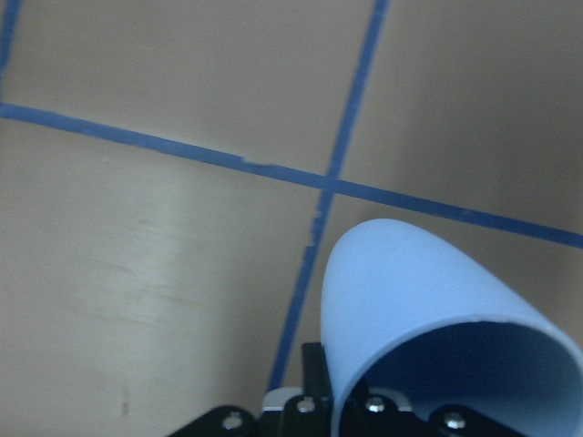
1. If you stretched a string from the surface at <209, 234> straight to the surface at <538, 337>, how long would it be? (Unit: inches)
8.4in.
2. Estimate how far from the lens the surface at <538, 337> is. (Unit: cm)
16.4cm.
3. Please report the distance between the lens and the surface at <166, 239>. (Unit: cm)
30.1cm.
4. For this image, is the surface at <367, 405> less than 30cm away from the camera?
Yes.
